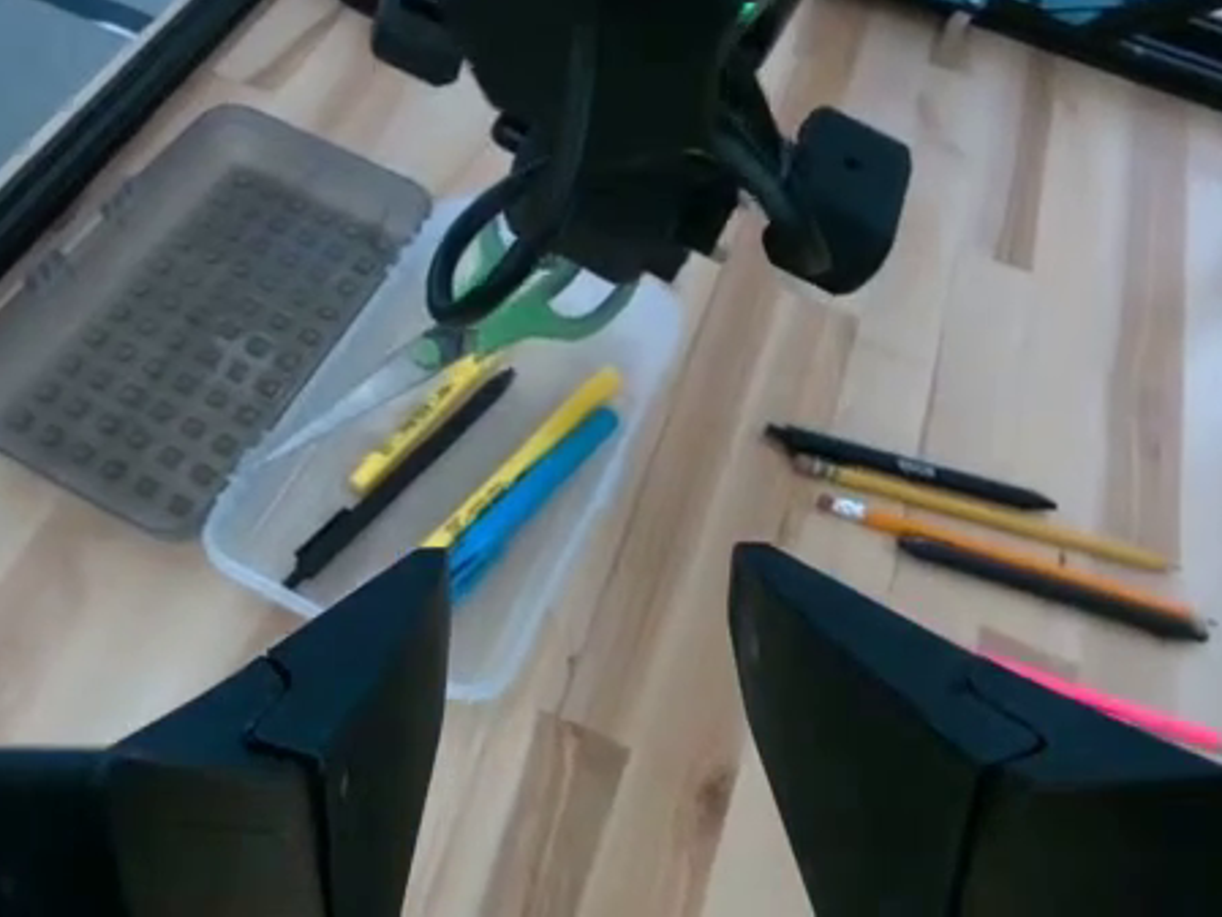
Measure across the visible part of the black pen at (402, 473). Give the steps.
Actual size ~ 14.4 cm
Endpoints: (286, 581), (514, 371)
Apparent size = sqrt((514 - 286)**2 + (581 - 371)**2) = 310 px
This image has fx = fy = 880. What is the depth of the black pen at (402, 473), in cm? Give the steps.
Distance = focal length * actual size / apparent size = 880 * 14.4 / 310 = 40.9 cm
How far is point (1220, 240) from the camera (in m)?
0.542
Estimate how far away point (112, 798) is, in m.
0.035
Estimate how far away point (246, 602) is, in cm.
36.6
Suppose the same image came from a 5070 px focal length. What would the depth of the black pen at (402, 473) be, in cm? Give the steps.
Distance = focal length * actual size / apparent size = 5070 * 14.4 / 310 = 235.5 cm
